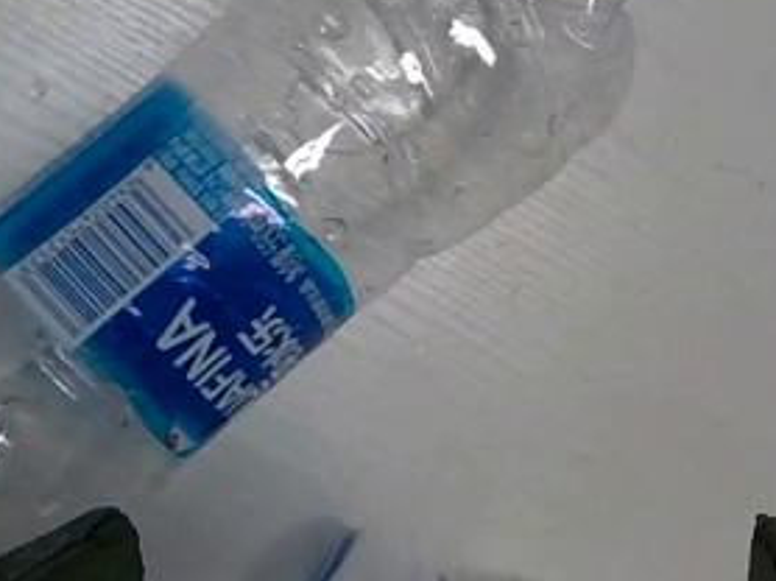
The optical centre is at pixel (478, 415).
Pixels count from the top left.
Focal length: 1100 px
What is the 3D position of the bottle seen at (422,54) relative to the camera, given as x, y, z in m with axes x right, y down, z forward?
-0.013, -0.082, 0.250
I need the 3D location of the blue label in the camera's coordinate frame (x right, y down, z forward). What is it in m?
-0.052, -0.026, 0.177
